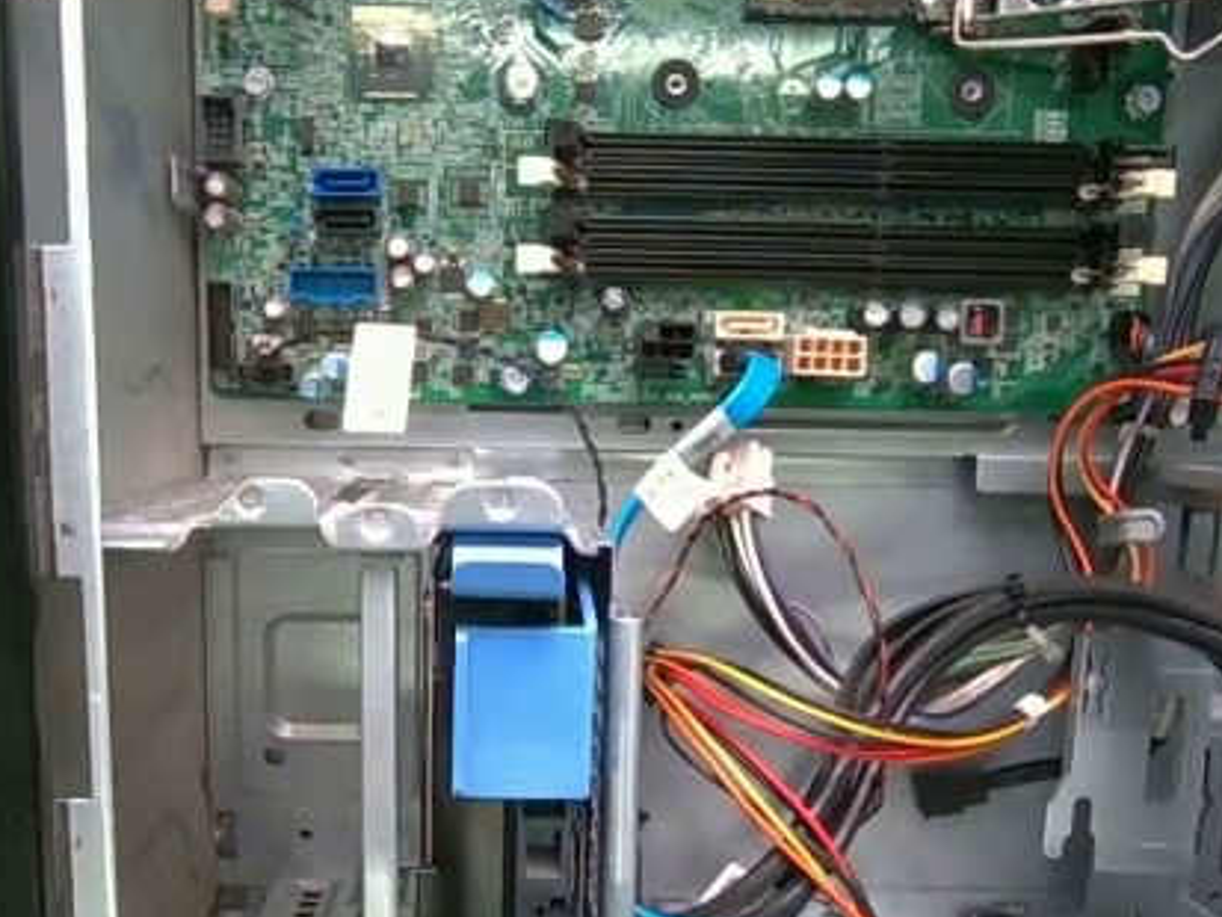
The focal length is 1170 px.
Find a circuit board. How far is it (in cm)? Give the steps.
Location: (406, 16)
Opposite edges: (202, 137), (1158, 137)
Span in pixels = 1158 - 202 = 956 px
Real span ≈ 24.0 cm
Distance = focal length · real span / span in pixels = 1170 · 24.0 / 956 = 29.4 cm
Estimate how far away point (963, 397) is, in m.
0.305
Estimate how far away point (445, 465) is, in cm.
30.7
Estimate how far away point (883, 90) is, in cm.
29.3
